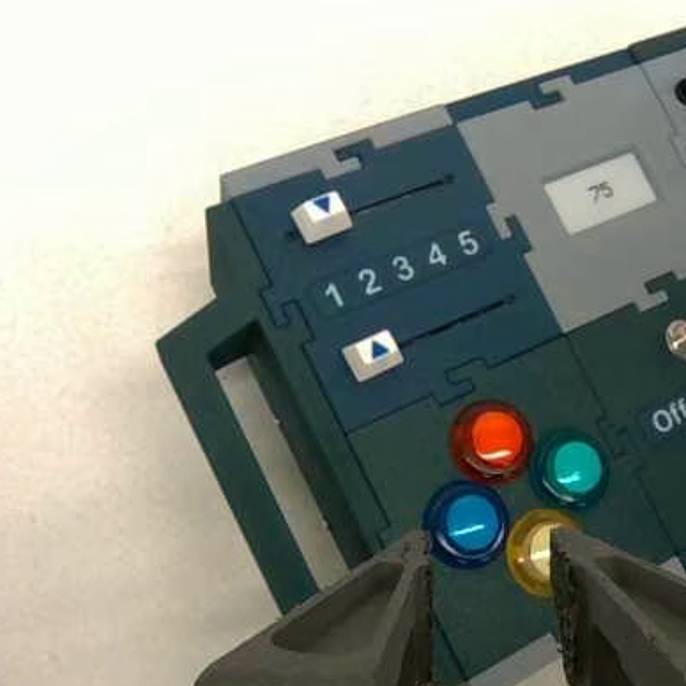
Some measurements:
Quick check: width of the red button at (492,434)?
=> 3.0 cm
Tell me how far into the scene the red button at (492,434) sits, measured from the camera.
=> 28.9 cm
